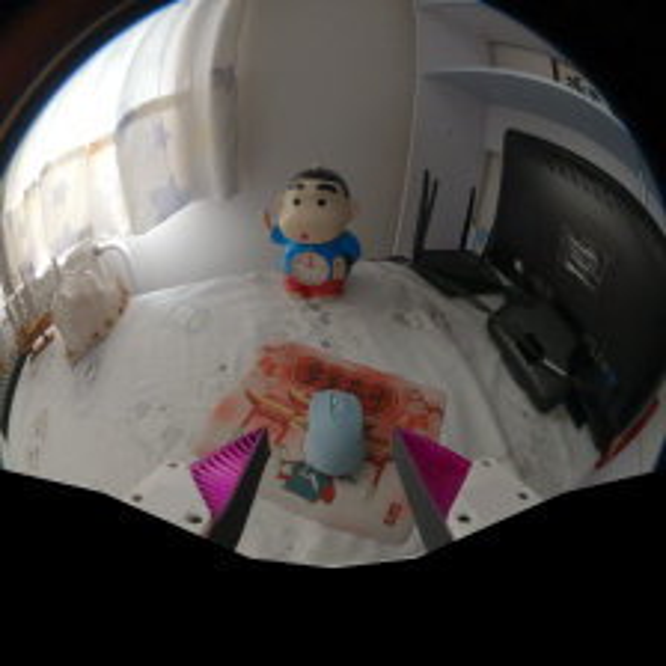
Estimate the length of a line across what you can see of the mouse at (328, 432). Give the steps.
True size ≈ 5.2 cm
Endpoints: (307, 432), (361, 432)
Size in pixels = 361 − 307 = 54 px
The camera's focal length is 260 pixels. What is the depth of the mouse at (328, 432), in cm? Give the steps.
Depth = focal length × true size ÷ size in pixels = 260 × 5.2 ÷ 54 = 25.0 cm
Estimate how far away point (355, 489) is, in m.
0.23
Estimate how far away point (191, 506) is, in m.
0.07
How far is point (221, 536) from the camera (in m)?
0.06
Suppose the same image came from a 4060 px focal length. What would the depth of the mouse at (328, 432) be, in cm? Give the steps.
Depth = focal length × true size ÷ size in pixels = 4060 × 5.2 ÷ 54 = 391.0 cm
